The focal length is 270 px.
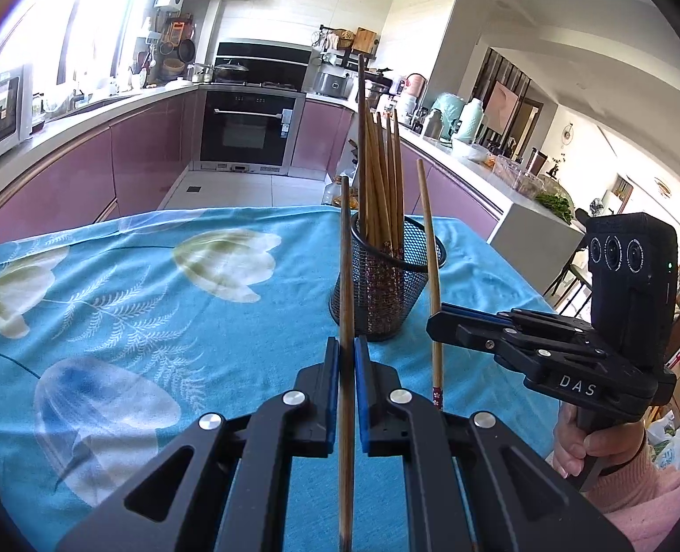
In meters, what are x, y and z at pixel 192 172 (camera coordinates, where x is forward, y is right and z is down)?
(2.023, -1.303, -0.914)

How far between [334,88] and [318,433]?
8.563 ft

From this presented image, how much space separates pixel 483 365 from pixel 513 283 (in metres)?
0.235

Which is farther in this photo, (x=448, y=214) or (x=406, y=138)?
(x=406, y=138)

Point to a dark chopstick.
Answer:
[345,273]

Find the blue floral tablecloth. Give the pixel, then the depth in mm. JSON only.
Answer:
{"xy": [165, 300], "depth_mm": 225}

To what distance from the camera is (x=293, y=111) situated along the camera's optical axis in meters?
1.942

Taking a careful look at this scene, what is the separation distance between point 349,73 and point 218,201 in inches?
72.53

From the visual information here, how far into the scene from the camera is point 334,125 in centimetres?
210.9

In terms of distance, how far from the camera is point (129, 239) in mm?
258

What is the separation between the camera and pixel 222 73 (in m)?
1.684

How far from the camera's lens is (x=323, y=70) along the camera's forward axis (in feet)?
6.929

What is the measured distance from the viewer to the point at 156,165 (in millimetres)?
1238

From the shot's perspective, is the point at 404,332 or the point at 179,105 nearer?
the point at 404,332

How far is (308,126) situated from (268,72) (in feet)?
2.388

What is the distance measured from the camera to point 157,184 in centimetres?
132.2

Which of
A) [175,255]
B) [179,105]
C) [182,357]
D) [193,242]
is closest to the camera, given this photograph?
[182,357]

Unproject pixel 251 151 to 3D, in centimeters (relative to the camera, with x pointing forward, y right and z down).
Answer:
(211.4, -77.3, -108.7)

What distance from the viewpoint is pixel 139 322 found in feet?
0.651
